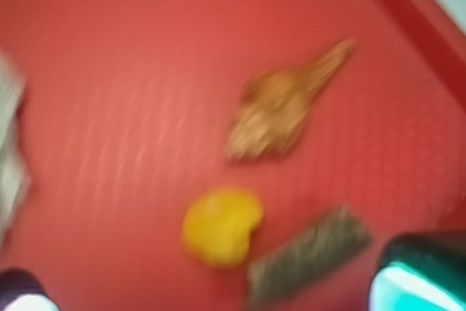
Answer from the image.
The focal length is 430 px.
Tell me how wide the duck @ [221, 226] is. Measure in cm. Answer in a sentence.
The breadth of the duck @ [221, 226] is about 2.8 cm.

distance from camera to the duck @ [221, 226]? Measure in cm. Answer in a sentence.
The distance between the lens and the duck @ [221, 226] is 17.3 cm.

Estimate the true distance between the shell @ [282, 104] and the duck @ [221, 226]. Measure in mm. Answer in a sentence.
Measured in 3D, the distance from the shell @ [282, 104] to the duck @ [221, 226] is 56 mm.

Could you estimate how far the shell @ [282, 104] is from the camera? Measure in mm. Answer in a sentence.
The distance from the camera to the shell @ [282, 104] is 180 mm.

